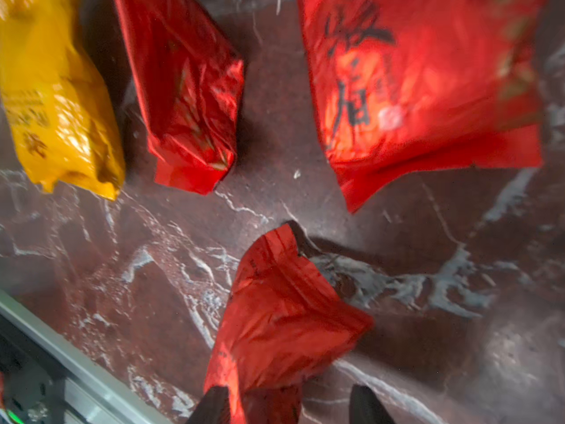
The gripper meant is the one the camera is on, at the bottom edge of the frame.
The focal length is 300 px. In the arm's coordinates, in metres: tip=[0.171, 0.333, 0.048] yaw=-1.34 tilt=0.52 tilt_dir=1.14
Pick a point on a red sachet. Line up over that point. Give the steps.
Red sachet: at (283, 318)
Going straight down, the gripper lands at: (325, 342)
Offset right in the image ≈ -0.002 m
Offset up in the image ≈ 0.025 m
Image right, in the arm's axes = (cos(yaw), sin(yaw)) = (cos(-1.34), sin(-1.34)) = (0.229, -0.973)
Image up, in the arm's axes = (-sin(yaw), cos(yaw)) = (0.973, 0.229)
Move = offset right · image right + offset up · image up = -0.002 · (0.229, -0.973) + 0.025 · (0.973, 0.229) = (0.024, 0.008) m
New position = tip + move = (0.171, 0.333) + (0.024, 0.008) = (0.195, 0.341) m
Length of the move = √(0.024² + 0.008²) = 0.025 m
Lined up already (within 0.02 m)? 0.025 ≥ 0.02, so no
